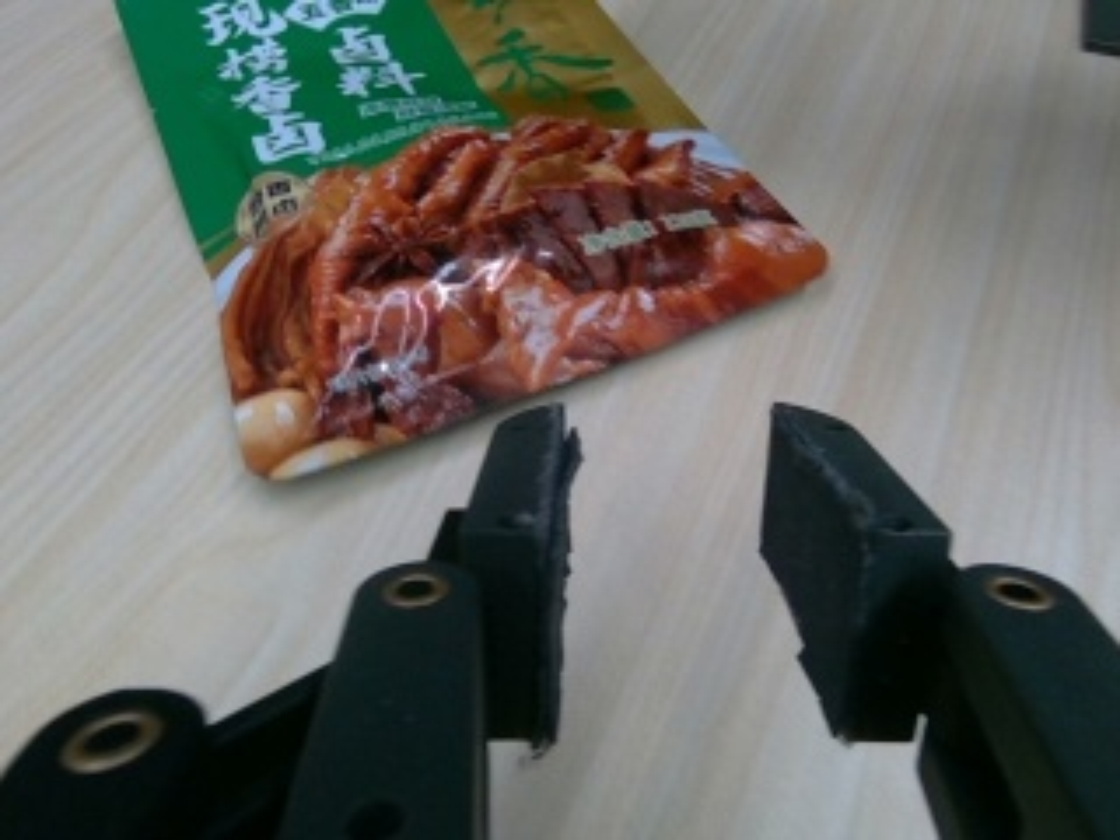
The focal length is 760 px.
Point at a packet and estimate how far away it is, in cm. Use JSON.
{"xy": [481, 218], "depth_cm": 21.3}
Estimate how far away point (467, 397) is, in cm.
18.8
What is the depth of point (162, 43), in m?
0.266
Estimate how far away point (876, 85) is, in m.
0.266
